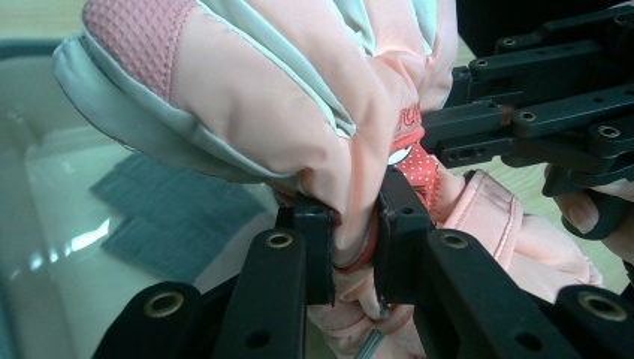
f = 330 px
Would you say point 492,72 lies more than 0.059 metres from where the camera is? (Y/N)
Y
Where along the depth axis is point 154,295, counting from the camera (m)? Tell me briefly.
Close to 0.057 metres.
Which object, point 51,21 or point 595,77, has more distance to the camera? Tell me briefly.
Point 51,21 is the farther one.
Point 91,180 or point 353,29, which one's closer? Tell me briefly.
Point 353,29, it seems.
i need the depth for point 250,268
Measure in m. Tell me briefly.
Approximately 0.063 metres.
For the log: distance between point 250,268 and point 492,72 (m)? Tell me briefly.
I get 0.138 metres.
